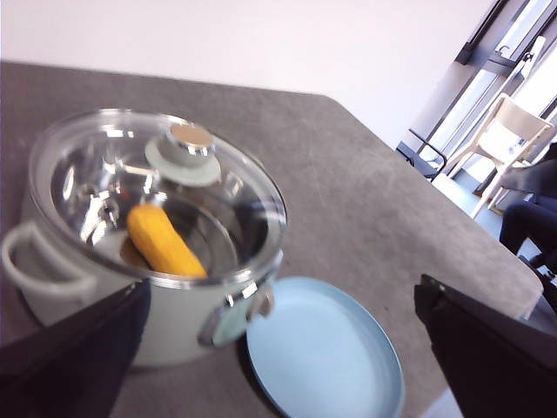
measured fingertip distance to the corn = 29 cm
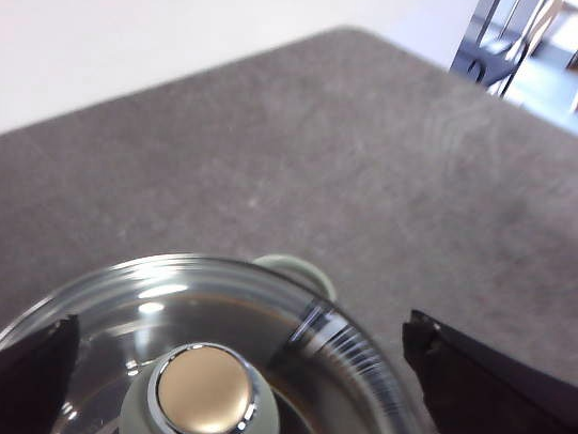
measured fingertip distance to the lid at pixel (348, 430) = 21 cm
